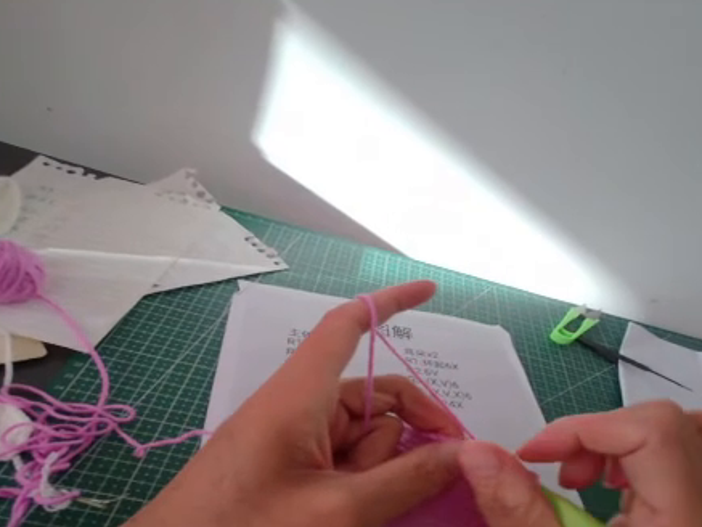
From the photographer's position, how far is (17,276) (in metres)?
0.256

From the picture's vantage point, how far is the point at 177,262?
0.345 metres

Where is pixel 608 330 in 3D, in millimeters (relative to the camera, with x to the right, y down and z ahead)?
(222, 77, 441)

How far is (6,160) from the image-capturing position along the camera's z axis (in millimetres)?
385

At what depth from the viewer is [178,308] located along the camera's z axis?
308 millimetres

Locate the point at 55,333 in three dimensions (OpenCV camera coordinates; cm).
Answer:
(-15.3, 4.7, 25.5)

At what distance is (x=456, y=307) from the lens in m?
0.407

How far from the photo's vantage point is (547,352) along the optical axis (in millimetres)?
386

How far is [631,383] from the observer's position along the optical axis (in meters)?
0.370

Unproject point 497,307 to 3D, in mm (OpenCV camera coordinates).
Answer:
(119, 49, 421)

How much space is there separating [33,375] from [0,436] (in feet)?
0.154

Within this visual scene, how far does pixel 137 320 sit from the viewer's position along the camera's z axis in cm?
28.8

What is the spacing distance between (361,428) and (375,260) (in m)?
0.283

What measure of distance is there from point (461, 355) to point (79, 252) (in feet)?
0.863

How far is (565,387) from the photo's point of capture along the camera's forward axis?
0.350 m
